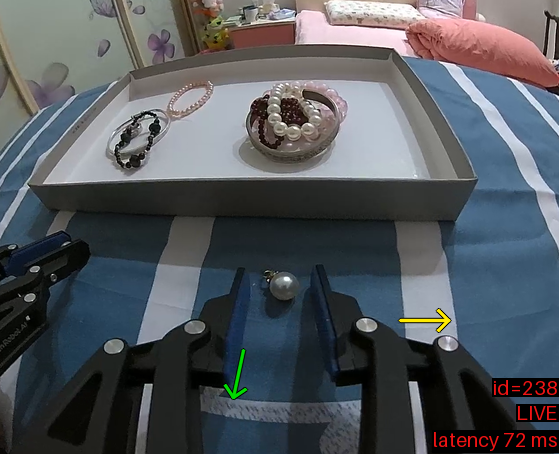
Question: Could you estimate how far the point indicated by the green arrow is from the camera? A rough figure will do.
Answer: The point indicated by the green arrow appears at a camera distance of 10cm.

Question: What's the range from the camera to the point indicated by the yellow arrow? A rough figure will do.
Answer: Along the camera's viewing axis, the point indicated by the yellow arrow is 11cm out.

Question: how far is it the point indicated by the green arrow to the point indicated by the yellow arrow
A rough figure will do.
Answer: The Euclidean distance from the point indicated by the green arrow to the point indicated by the yellow arrow measures 10cm.

